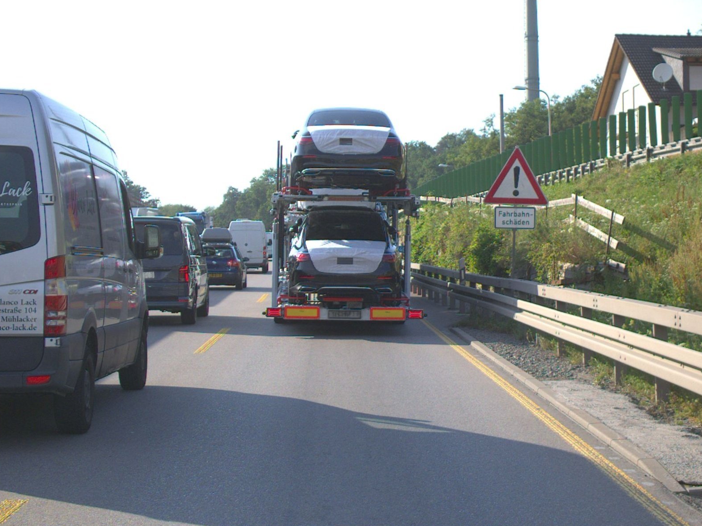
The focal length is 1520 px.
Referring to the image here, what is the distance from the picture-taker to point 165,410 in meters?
13.8

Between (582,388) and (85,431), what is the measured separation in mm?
5850

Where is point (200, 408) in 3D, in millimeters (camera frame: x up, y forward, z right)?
(-1314, 13782, -1363)

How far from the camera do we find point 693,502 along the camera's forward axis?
9076 millimetres

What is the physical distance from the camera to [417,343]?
22782 millimetres

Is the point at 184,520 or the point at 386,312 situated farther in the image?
the point at 386,312

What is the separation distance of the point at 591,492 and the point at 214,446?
3.21m

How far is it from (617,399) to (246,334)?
37.4 feet

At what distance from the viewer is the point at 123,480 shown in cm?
980

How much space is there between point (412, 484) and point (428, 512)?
3.02 feet

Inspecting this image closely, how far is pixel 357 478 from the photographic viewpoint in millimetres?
9829

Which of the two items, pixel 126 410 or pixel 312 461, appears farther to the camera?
pixel 126 410

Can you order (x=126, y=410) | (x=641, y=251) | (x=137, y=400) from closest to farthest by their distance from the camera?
1. (x=126, y=410)
2. (x=137, y=400)
3. (x=641, y=251)

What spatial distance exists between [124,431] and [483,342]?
35.2 feet

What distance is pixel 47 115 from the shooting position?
10.5m

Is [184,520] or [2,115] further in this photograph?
[2,115]

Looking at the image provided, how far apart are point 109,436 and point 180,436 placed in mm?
554

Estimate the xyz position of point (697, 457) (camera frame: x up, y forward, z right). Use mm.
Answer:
(-1324, 10428, 2373)

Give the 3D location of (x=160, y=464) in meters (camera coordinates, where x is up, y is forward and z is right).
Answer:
(-1.37, 10.40, -1.30)

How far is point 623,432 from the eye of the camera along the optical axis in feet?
38.8

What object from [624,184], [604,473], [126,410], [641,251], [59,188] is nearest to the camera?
[604,473]

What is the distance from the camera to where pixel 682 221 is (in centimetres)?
2922

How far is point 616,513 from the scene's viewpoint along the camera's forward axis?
8657 millimetres
